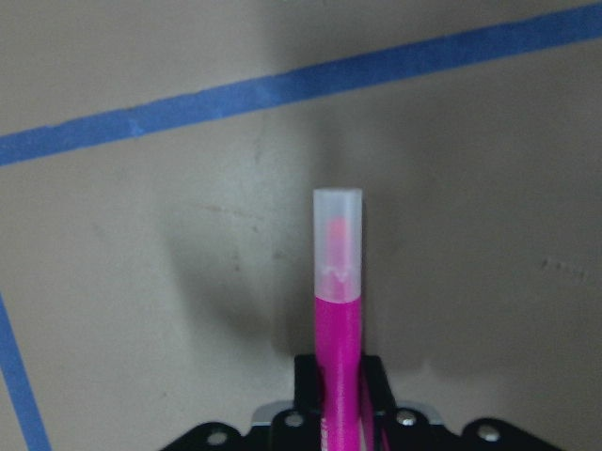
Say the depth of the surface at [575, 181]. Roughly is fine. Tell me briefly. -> Its depth is about 14 cm.
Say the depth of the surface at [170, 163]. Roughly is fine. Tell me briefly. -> Its depth is about 15 cm.
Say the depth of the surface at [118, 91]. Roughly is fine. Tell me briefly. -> Its depth is about 15 cm.
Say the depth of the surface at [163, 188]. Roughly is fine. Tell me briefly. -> Its depth is about 15 cm.
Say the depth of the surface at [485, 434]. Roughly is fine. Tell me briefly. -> Its depth is about 10 cm.
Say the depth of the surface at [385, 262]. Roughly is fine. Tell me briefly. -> Its depth is about 15 cm.
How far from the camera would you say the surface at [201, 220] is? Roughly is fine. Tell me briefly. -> The surface at [201, 220] sits about 15 cm away.
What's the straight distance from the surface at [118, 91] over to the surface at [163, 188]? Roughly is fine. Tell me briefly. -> Around 3 cm, point to point.
